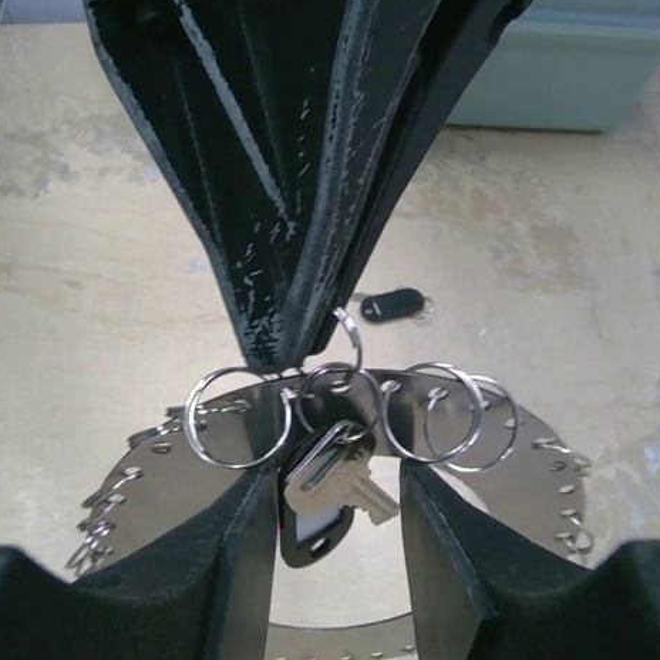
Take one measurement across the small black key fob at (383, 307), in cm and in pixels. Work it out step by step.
True span ≈ 4.9 cm
Edges: (361, 312), (425, 299)
Span in pixels = √((425 - 361)² + (312 - 299)²) = 65 px
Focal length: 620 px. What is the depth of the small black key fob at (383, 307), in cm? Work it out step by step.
Depth = focal length × true span / span in pixels = 620 × 4.9 / 65 = 46.7 cm
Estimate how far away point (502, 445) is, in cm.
14.2
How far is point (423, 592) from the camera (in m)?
0.10
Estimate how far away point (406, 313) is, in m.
0.45
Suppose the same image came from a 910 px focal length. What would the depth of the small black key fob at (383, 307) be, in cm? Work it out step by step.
Depth = focal length × true span / span in pixels = 910 × 4.9 / 65 = 68.6 cm
